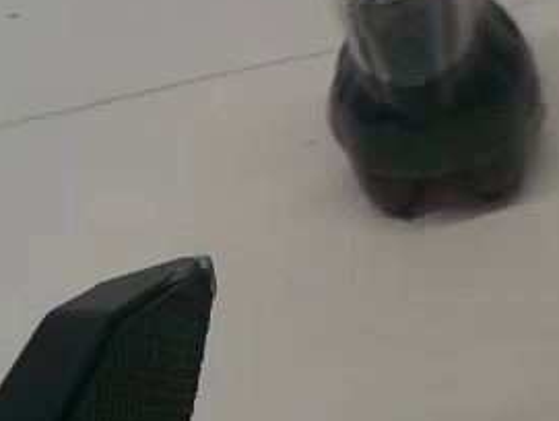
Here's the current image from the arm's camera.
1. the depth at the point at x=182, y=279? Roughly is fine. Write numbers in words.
Ten centimetres.
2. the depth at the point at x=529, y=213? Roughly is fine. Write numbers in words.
Twenty-one centimetres.
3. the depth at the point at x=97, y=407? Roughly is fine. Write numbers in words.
Seven centimetres.
